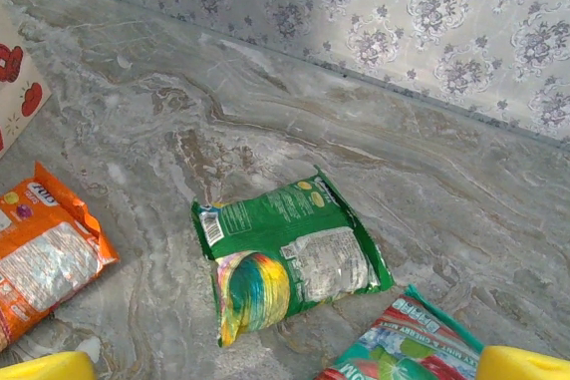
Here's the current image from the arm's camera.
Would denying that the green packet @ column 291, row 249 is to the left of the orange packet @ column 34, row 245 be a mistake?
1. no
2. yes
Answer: 1
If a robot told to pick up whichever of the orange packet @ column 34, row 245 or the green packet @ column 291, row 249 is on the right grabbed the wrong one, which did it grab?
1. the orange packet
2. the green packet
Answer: 1
